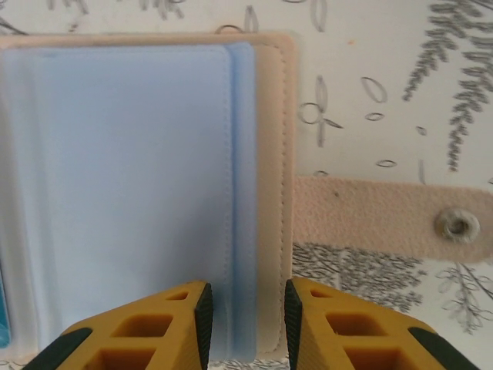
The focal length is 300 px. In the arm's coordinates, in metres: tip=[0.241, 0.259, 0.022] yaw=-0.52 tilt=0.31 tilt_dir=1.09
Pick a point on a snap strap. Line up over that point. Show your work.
Snap strap: pixel (385, 220)
Spot straight below the gripper: (249, 287)
Error right in the picture ≈ 0.045 m
Error up in the picture ≈ 0.021 m
Picture right, in the arm's axes = (cos(yaw), sin(yaw)) = (cos(-0.52), sin(-0.52)) = (0.868, -0.497)
Picture up, in the arm's axes = (-sin(yaw), cos(yaw)) = (0.497, 0.868)
Move = error right × picture right + error up × picture up = 0.045 × (0.868, -0.497) + 0.021 × (0.497, 0.868) = (0.049, -0.004) m
Target = tip + move = (0.241, 0.259) + (0.049, -0.004) = (0.290, 0.255) m
Length of the move = √(0.049² + (-0.004)²) = 0.049 m
Already lined up (within 0.02 m)? 0.049 ≥ 0.02, so no
